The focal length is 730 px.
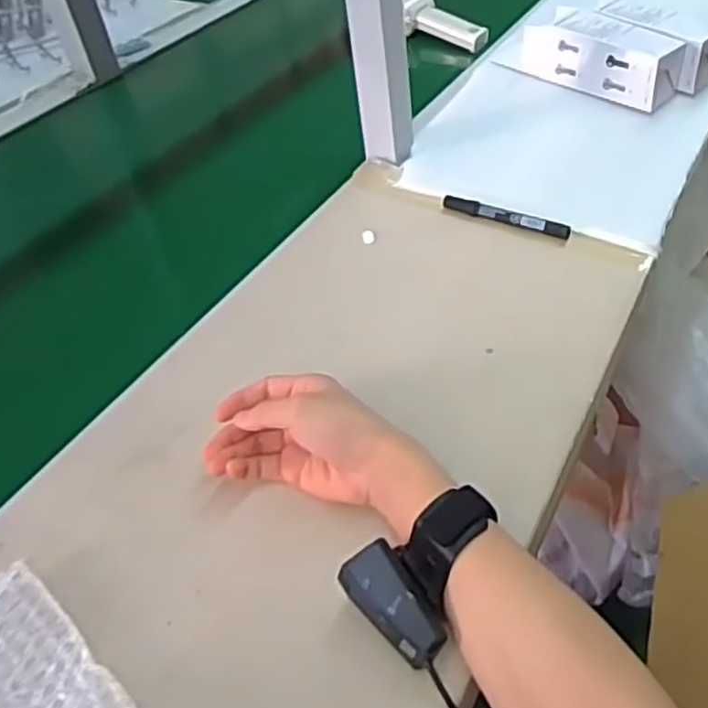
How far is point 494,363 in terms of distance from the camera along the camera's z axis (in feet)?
1.98

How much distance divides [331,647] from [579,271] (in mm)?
363

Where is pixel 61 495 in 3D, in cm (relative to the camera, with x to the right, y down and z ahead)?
(-18.4, 8.6, 58.2)

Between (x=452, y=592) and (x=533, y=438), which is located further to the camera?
(x=533, y=438)

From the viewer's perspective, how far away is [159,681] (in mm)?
497

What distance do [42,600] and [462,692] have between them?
25.9 centimetres

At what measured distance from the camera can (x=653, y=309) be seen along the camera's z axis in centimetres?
97.3

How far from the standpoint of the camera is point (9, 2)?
3.680 feet

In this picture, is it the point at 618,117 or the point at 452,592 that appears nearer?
the point at 452,592

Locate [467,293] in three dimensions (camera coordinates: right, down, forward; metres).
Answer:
(0.107, -0.056, 0.653)

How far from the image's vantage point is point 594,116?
784mm

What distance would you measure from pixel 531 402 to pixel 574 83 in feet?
1.54

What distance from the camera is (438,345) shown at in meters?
0.62

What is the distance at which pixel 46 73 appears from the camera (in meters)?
0.99

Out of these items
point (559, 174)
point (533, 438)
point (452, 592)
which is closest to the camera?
point (452, 592)

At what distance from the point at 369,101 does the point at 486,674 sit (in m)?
0.54

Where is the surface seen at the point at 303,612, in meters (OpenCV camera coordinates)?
(-0.021, 0.152, 0.505)

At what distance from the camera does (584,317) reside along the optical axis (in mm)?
617

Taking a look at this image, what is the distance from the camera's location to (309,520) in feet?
1.77

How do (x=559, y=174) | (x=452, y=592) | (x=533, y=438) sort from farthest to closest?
1. (x=559, y=174)
2. (x=533, y=438)
3. (x=452, y=592)

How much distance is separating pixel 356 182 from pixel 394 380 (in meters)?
0.28

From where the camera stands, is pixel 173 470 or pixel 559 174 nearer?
pixel 173 470

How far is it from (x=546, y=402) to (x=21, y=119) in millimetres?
733
